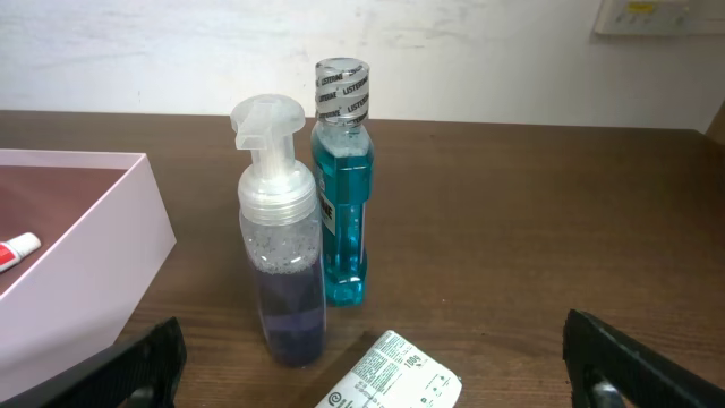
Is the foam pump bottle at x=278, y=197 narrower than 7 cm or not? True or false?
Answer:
true
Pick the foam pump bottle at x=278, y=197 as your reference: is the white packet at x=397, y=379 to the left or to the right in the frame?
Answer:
right
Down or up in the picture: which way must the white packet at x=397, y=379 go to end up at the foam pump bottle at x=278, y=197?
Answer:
up
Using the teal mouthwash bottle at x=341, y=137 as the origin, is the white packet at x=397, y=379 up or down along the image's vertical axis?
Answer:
down
